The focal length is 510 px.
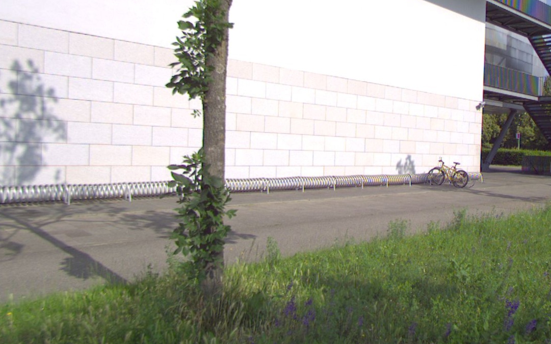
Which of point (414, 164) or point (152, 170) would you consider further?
point (414, 164)

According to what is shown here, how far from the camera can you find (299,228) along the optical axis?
331 inches

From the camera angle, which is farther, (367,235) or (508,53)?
(508,53)

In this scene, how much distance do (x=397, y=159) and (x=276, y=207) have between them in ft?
27.5

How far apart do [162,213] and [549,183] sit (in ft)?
54.5

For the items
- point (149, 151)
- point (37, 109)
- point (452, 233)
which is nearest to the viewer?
point (452, 233)

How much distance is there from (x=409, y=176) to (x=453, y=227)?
33.9 feet

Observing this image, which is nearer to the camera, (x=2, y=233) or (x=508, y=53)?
(x=2, y=233)

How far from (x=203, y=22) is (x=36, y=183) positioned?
8.93m

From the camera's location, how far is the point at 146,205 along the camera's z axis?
10.8 meters

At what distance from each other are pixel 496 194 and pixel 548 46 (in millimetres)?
19457

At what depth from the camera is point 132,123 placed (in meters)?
12.3

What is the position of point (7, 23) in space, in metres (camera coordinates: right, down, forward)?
(-5.19, -2.82, 10.75)

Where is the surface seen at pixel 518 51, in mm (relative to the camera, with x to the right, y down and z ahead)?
(15372, -7367, 30067)

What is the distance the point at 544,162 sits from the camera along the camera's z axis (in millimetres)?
30435

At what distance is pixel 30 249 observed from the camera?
6.74 meters

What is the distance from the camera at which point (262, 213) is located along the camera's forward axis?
1000 centimetres

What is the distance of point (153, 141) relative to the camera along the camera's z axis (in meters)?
12.6

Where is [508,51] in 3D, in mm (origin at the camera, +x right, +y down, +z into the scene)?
(14399, -7167, 29421)

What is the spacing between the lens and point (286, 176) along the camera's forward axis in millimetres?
14469

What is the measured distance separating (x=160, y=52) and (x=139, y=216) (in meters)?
4.66

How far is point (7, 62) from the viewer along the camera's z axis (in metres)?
10.8

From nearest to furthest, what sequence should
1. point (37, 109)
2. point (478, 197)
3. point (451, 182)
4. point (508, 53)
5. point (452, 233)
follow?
point (452, 233) < point (37, 109) < point (478, 197) < point (451, 182) < point (508, 53)
